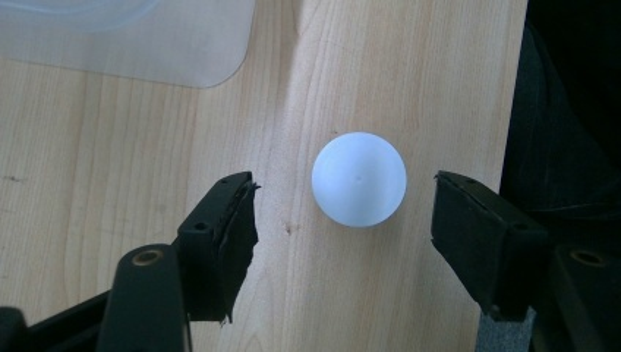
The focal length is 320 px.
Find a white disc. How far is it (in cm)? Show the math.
Position in the image: (359, 169)
Edges: (312, 179), (406, 179)
Span in the image = 406 - 312 = 94 px
Real span ≈ 3.9 cm
Distance from the camera = focal length · real span / span in the image = 320 · 3.9 / 94 = 13.3 cm
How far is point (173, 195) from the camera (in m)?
0.195
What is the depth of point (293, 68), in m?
0.189
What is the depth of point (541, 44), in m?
0.266
